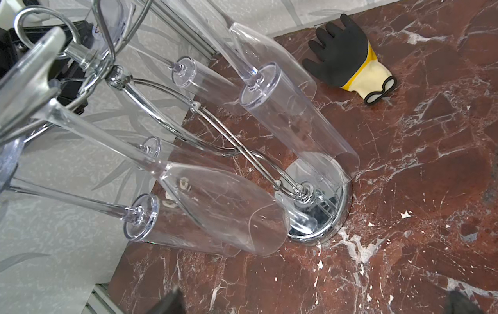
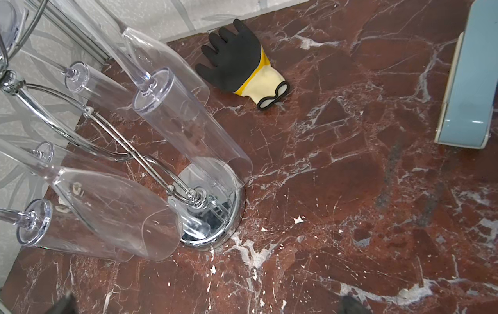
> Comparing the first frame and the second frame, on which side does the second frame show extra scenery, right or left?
right
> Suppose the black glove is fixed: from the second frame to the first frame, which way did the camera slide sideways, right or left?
left
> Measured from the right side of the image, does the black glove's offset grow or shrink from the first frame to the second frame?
grow
